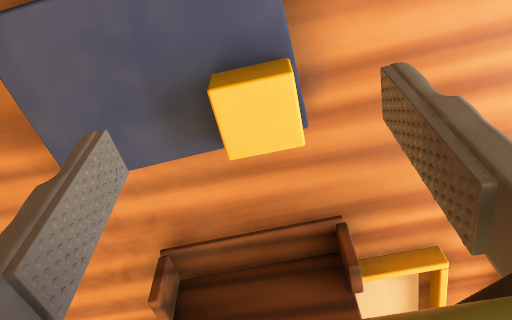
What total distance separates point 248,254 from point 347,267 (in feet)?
0.32

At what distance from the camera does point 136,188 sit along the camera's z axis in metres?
0.31

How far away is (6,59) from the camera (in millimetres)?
225

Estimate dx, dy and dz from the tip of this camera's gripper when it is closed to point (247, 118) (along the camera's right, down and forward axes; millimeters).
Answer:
(-1, -11, 76)

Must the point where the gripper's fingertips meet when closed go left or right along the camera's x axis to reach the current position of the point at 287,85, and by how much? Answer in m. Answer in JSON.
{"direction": "right", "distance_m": 0.022}

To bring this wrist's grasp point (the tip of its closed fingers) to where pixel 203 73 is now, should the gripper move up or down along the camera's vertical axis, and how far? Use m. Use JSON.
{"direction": "up", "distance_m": 0.040}

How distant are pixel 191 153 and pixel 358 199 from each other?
5.88 inches

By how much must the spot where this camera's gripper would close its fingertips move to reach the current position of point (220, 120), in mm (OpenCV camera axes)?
(-17, -10, 76)

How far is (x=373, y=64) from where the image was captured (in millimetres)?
254

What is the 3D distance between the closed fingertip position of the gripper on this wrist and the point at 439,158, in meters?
0.07

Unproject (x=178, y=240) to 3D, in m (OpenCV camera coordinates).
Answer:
(-0.071, 0.074, 0.342)

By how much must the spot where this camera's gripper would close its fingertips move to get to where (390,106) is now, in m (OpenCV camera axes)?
(0.051, -0.004, -0.017)

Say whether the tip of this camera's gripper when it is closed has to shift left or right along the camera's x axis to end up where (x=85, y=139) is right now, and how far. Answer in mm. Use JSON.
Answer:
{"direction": "left", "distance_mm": 59}

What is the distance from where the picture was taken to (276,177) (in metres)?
0.30

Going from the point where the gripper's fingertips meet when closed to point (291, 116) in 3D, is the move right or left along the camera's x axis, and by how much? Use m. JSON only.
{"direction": "right", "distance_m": 0.025}

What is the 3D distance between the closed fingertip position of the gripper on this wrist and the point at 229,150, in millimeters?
89

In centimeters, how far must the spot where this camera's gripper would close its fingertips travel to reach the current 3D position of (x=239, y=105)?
7.3

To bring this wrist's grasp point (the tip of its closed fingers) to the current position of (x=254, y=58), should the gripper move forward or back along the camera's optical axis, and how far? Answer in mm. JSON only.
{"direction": "forward", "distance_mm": 82}

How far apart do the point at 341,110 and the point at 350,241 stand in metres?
0.11

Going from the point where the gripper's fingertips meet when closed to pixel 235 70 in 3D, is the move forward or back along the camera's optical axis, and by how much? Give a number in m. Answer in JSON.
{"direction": "forward", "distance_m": 0.082}
